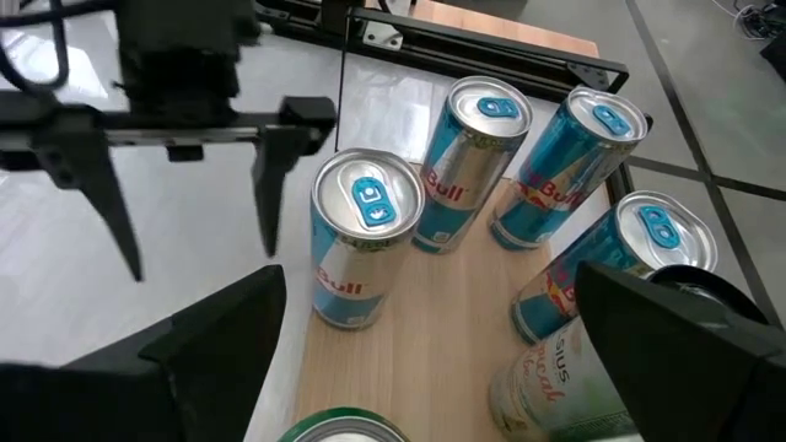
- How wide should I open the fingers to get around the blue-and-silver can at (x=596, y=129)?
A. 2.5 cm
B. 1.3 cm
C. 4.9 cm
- C. 4.9 cm
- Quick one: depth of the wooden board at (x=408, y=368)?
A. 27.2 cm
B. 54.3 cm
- A. 27.2 cm
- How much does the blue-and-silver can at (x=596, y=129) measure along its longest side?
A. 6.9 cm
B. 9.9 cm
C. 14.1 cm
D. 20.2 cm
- C. 14.1 cm
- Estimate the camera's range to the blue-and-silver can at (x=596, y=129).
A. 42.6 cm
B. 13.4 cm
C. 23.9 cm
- C. 23.9 cm
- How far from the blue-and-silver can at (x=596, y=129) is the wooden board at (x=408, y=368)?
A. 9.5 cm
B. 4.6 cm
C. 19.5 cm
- C. 19.5 cm
